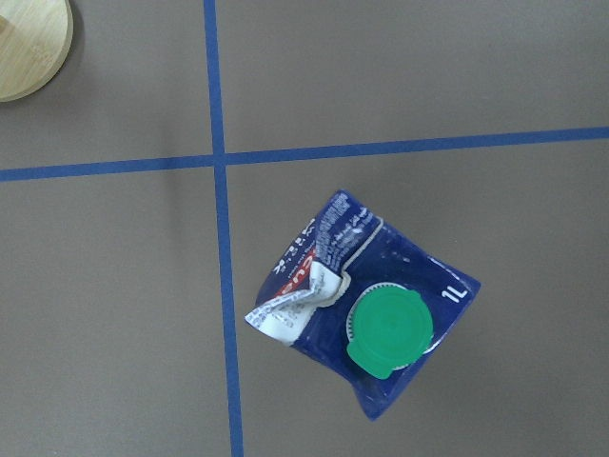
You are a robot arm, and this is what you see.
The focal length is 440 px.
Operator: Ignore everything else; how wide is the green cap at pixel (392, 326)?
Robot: ~31 millimeters.
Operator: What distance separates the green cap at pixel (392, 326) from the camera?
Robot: ~170 millimeters.
